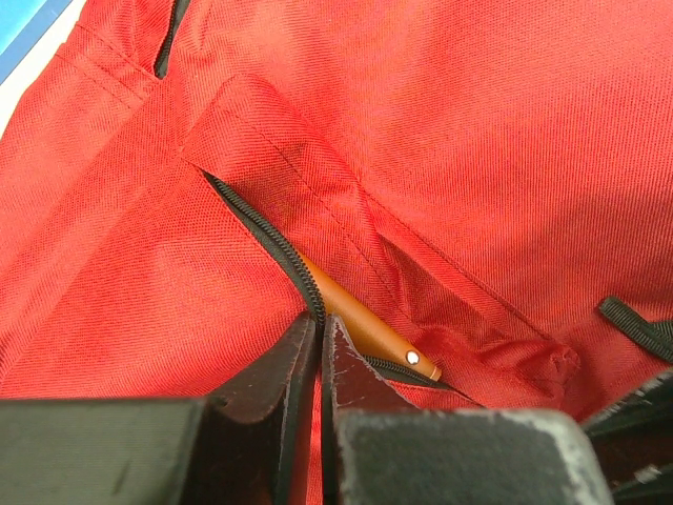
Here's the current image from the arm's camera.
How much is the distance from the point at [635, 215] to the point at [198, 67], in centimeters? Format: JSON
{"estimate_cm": 21.5}

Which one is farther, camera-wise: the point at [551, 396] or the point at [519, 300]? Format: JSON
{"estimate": "point at [519, 300]"}

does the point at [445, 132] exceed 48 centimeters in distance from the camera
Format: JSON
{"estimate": false}

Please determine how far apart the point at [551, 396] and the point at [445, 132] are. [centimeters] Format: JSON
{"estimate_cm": 13.0}

